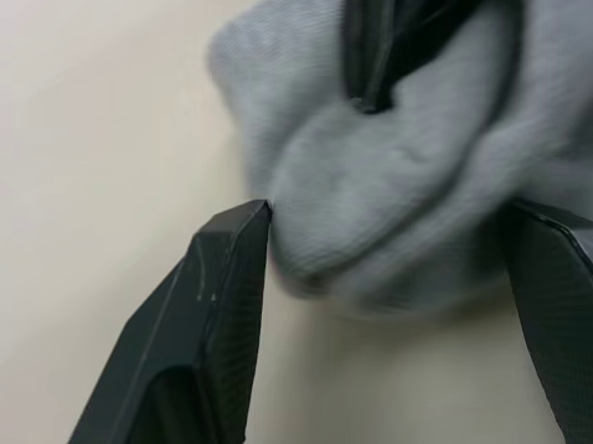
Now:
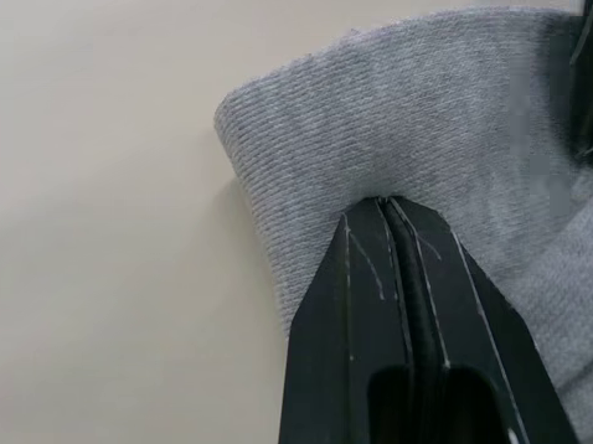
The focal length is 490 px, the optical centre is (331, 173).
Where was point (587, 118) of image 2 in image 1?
moved
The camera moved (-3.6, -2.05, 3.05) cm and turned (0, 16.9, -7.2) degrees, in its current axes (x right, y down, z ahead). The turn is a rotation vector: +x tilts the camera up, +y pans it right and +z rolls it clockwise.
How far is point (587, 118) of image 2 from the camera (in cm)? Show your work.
In image 1: it moved, so can't triangulate
Depth ≈ 9.9 cm
